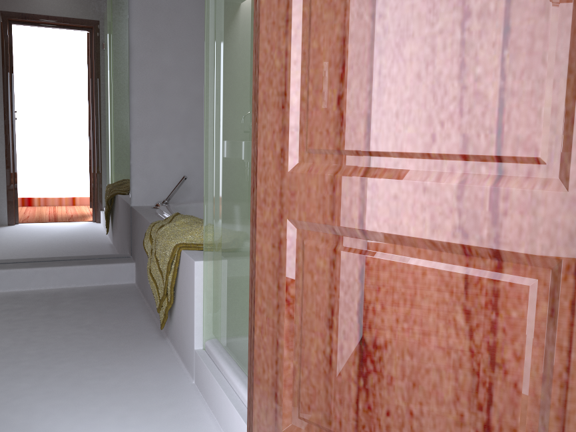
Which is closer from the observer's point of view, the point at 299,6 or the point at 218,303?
the point at 299,6

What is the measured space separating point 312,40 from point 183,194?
2894mm

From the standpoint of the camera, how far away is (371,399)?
3.35 feet

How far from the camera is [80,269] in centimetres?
350

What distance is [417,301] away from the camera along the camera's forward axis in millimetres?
943

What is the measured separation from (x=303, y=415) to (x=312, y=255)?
31cm

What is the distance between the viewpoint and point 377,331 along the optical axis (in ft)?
3.28

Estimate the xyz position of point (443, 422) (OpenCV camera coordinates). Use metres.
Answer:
(0.25, 0.33, 0.93)

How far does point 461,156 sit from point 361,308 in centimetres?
32

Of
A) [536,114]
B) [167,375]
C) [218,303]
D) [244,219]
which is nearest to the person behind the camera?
[536,114]

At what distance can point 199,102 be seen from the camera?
3811 millimetres

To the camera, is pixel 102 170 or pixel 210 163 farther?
pixel 102 170

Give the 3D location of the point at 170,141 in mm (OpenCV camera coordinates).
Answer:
(-748, -474, 3775)

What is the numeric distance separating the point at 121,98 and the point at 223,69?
1.89m

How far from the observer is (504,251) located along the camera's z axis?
2.73 feet

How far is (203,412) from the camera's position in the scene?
1.93 m

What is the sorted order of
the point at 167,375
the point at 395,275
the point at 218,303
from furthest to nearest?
the point at 167,375 → the point at 218,303 → the point at 395,275

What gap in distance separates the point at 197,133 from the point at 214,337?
1.97m

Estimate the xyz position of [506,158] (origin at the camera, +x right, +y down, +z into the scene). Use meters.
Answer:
(0.31, -0.08, 0.83)

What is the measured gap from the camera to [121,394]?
81.0 inches

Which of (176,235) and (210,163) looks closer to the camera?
(210,163)

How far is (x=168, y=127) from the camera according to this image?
3.76 m

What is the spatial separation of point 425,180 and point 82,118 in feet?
9.99
